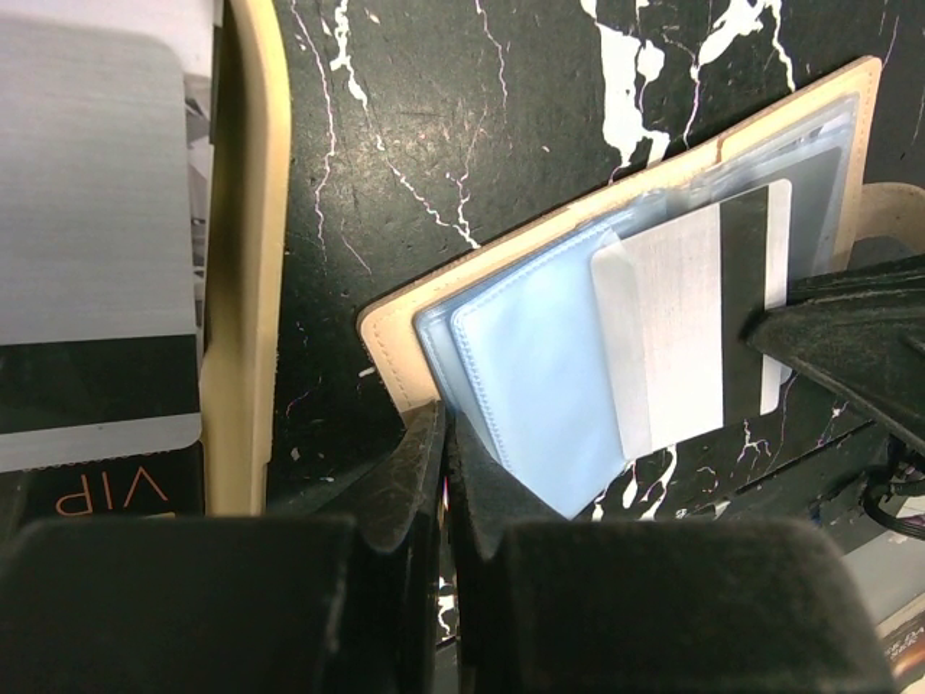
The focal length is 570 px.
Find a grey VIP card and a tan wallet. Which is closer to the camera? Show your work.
Grey VIP card: at (97, 318), depth ≈ 6.9 cm
Tan wallet: at (386, 328), depth ≈ 13.0 cm
Depths: 6.9 < 13.0
Closer: grey VIP card
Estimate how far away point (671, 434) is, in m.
0.184
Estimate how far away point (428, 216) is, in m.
0.122
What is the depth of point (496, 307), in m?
0.133
